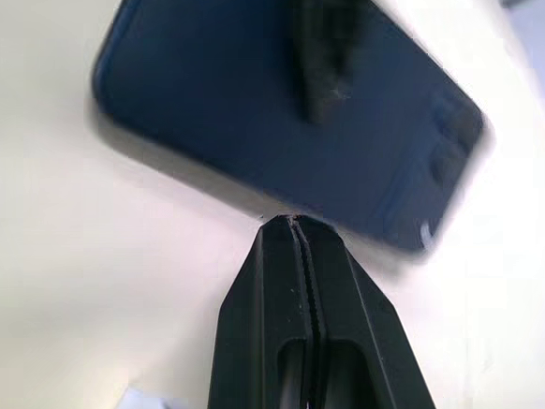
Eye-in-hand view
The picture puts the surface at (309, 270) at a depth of 6.8 cm.
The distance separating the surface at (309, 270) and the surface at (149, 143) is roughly 6.8 cm.
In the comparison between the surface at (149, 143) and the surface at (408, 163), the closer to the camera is the surface at (149, 143).
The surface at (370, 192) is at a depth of 14.8 cm.
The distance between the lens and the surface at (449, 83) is 17.6 cm.
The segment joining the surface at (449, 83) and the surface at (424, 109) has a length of 2.7 cm.
